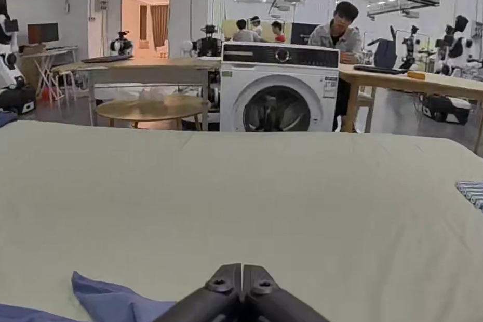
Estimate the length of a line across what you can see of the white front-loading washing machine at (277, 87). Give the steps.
Real span ≈ 57.7 cm
Edges: (220, 86), (336, 90)
Span in the image = √((336 − 220)² + (90 − 86)²) = 116 px
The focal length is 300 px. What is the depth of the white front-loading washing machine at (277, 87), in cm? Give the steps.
Distance from the camera = focal length × real span ÷ span in the image = 300 × 57.7 ÷ 116 = 149.2 cm
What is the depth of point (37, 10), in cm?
441.2
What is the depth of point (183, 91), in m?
2.213
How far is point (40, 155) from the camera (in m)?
0.693
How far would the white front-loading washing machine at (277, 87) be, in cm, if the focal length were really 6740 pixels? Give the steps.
Distance from the camera = focal length × real span ÷ span in the image = 6740 × 57.7 ÷ 116 = 3352.6 cm
